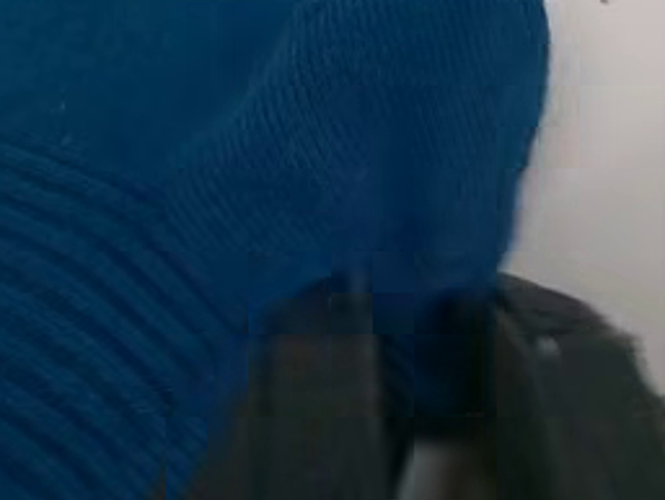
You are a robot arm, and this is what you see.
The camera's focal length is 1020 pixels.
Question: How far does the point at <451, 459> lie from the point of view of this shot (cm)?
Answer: 9.5 centimetres

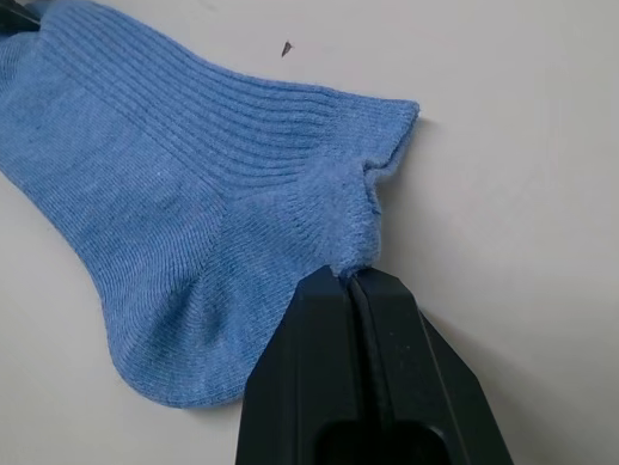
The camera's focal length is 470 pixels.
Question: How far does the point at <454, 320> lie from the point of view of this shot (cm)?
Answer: 10.7 centimetres

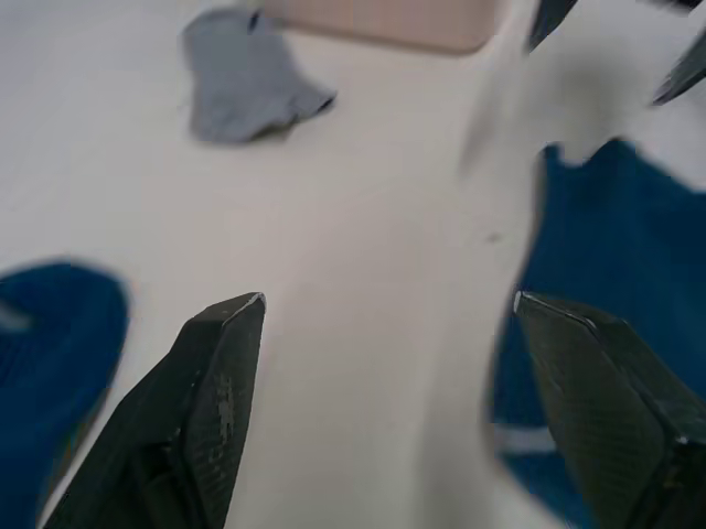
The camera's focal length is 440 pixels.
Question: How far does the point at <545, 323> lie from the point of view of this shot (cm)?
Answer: 8.7 centimetres

